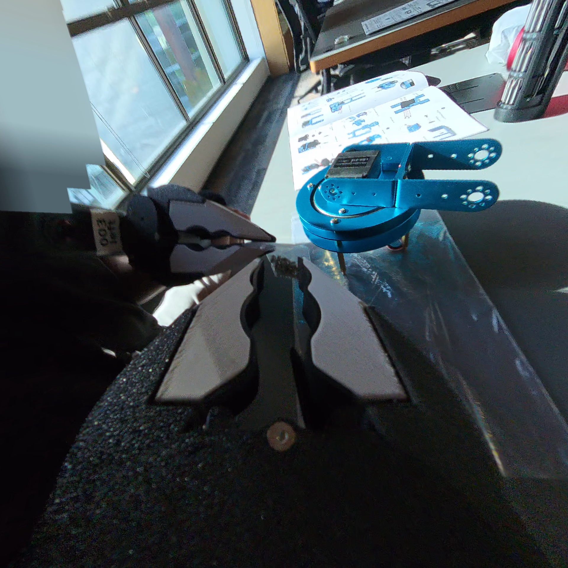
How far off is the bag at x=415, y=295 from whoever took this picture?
Depth: 22.9 cm.
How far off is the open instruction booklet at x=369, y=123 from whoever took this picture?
Depth: 45.4 cm.
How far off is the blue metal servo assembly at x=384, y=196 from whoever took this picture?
Depth: 19.9 cm.
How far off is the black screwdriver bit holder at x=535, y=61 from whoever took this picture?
Depth: 28.6 cm.
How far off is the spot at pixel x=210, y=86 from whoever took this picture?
Depth: 302.3 cm.
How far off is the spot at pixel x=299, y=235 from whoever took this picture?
Depth: 33.5 cm.
